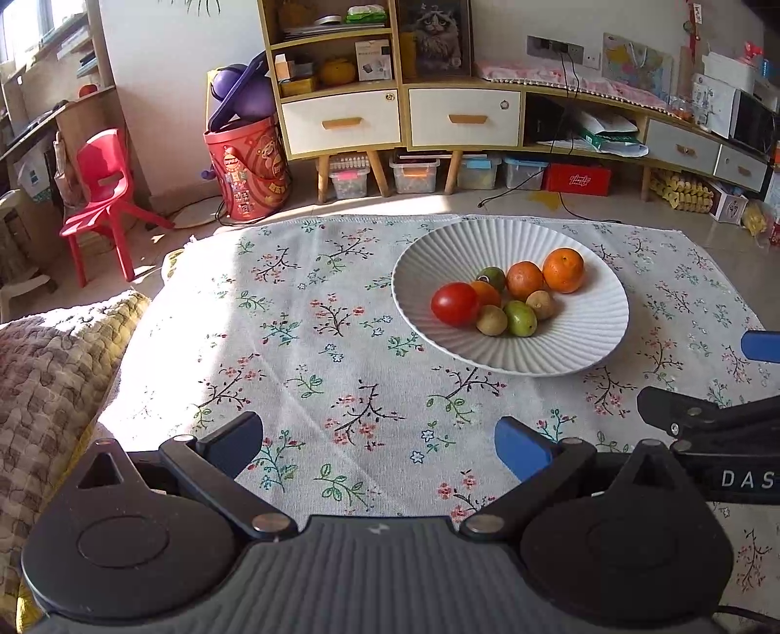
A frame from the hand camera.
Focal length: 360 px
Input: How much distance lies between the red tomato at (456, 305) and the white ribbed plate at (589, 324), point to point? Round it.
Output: About 12 centimetres.
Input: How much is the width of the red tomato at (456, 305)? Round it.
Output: roughly 4 centimetres
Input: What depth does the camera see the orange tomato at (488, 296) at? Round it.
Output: 29 centimetres.
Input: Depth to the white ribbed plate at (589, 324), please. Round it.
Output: Estimated at 27 centimetres.
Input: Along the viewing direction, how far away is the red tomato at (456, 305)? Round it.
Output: Somewhere near 27 centimetres.
